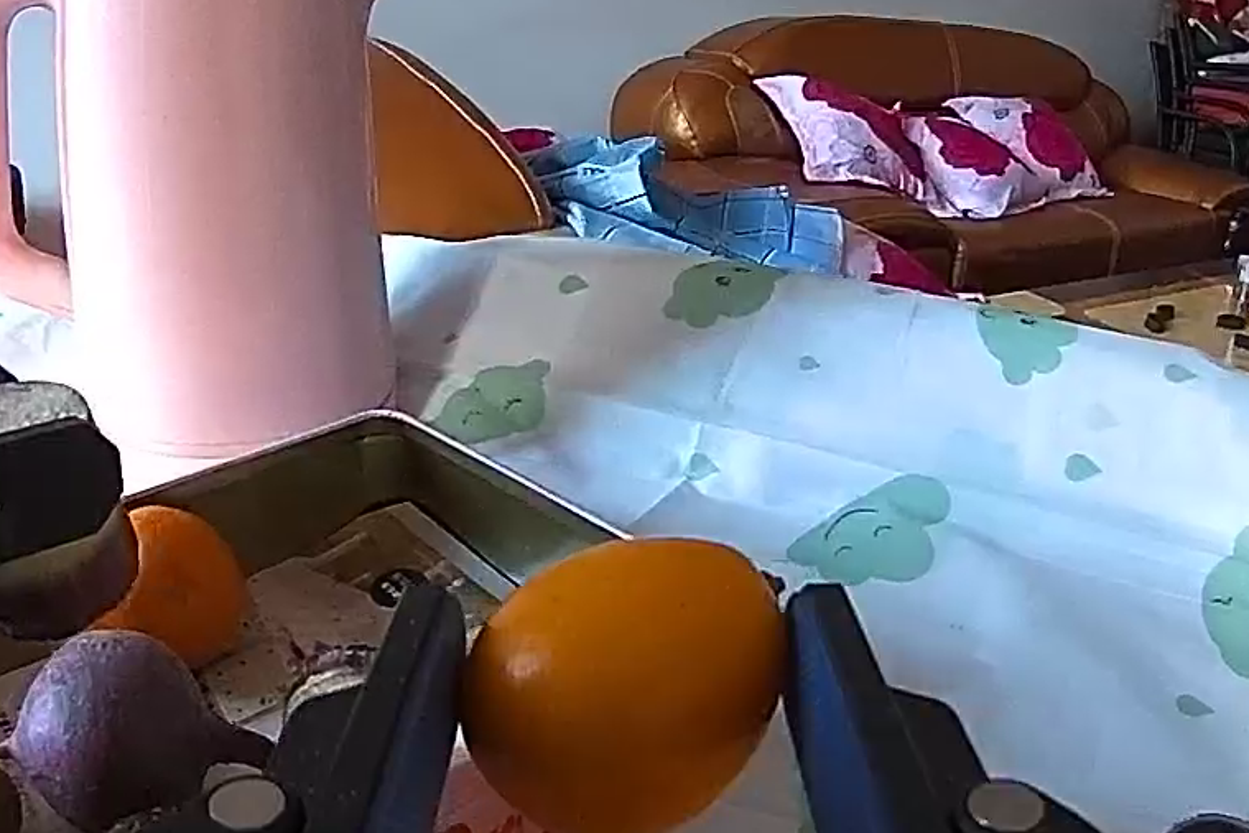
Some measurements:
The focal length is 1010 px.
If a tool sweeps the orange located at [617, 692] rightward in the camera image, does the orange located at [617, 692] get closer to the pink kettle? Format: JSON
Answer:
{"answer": "no"}
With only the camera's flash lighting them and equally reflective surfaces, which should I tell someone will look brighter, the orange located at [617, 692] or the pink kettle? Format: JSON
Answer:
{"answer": "the orange"}
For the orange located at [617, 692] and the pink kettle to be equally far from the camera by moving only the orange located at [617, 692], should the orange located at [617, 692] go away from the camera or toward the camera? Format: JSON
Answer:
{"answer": "away from the camera"}
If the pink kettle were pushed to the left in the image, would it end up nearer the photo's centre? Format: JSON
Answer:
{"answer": "no"}
